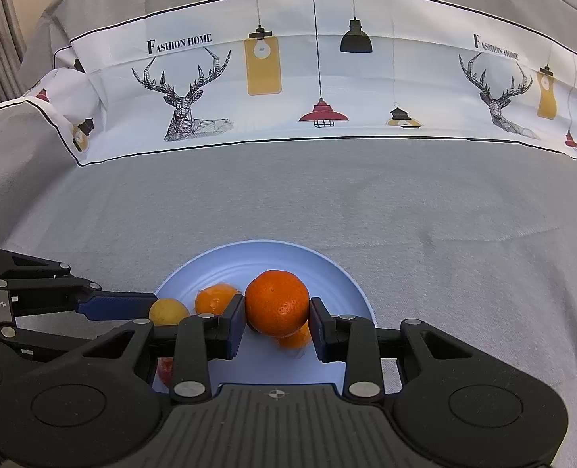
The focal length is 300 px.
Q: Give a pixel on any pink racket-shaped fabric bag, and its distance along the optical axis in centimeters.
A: I can't spot any pink racket-shaped fabric bag.
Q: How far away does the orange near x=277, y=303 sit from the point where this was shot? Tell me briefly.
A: Its depth is about 13.4 centimetres.
